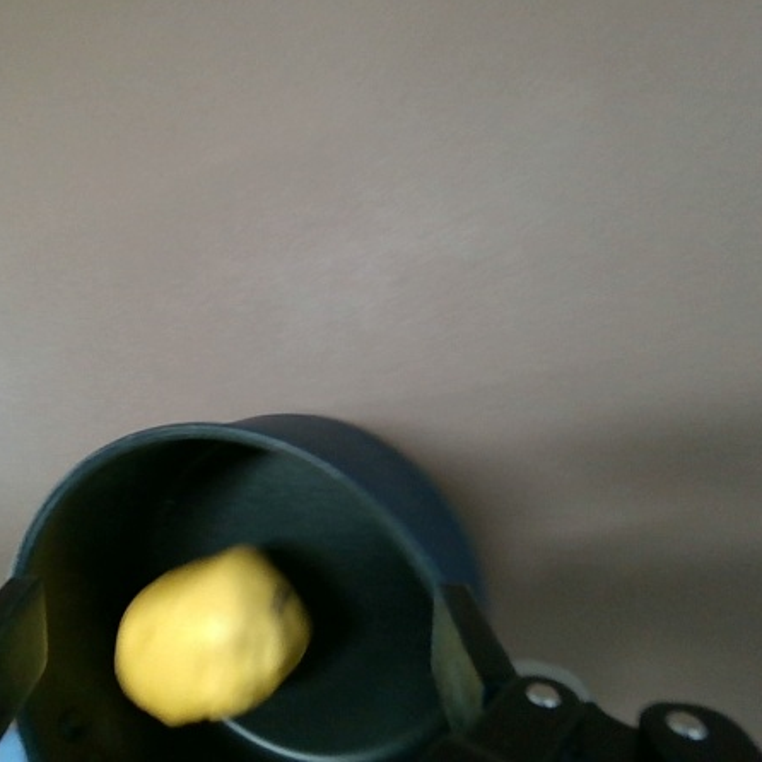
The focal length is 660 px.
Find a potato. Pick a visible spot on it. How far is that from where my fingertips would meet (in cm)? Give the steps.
Where the fingertips would meet: at (244, 595), depth ~ 16.4 cm
Potato: at (212, 636), depth ~ 23.9 cm
Forward = object depth - fingertip depth = 23.9 - 16.4 = 7.5 cm
Right of the fingertips ~ -1.7 cm
Down from the fingertips ~ 4.3 cm
Total distance = sqrt(forward**2 + right**2 + down**2) = sqrt(7.5**2 + (-1.7)**2 + 4.3**2) = 8.8 cm
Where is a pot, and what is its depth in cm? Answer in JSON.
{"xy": [250, 439], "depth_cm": 20.8}
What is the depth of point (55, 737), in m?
0.243
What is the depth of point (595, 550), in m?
0.247
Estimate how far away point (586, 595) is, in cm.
24.8
